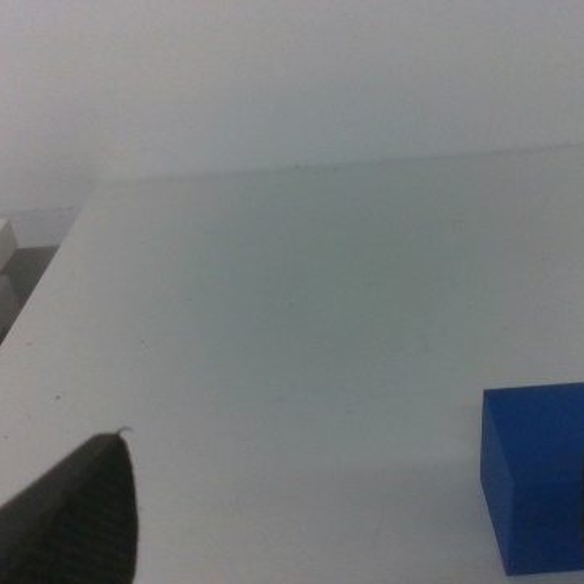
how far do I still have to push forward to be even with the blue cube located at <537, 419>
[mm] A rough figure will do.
About 140 millimetres.
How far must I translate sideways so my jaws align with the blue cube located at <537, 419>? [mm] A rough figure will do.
It comes to 73 millimetres right.
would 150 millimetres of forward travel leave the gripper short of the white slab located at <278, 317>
yes
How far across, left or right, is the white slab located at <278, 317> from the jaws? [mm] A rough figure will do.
Looks like 38 millimetres left.
